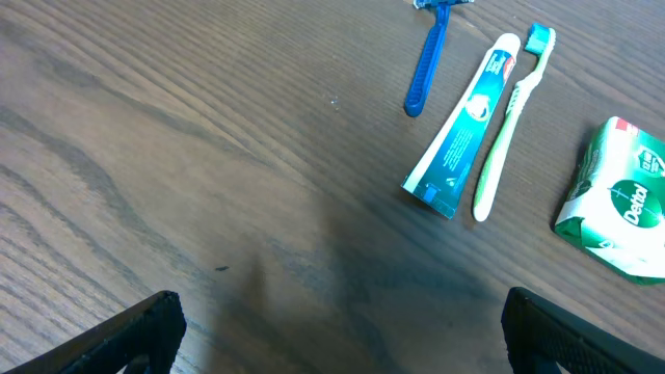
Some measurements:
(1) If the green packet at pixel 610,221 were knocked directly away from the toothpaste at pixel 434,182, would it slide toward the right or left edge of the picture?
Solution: right
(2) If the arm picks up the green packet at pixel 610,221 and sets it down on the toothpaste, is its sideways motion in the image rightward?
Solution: no
